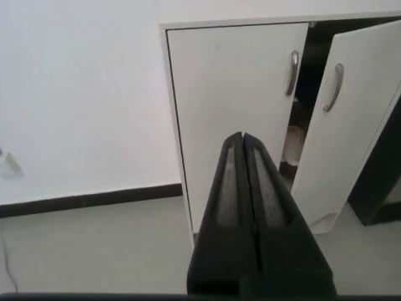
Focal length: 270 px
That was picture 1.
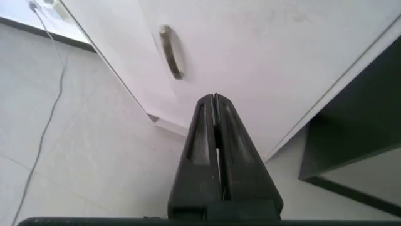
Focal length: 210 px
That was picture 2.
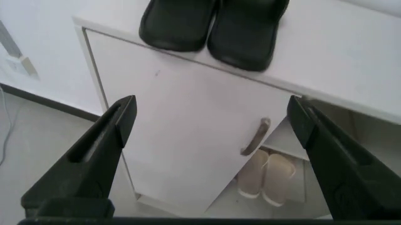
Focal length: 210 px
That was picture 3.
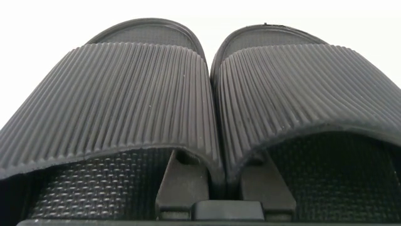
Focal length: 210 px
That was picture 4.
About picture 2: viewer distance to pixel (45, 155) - 108 centimetres
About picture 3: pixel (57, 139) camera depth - 97 centimetres
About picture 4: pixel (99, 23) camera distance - 23 centimetres
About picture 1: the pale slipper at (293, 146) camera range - 77 centimetres
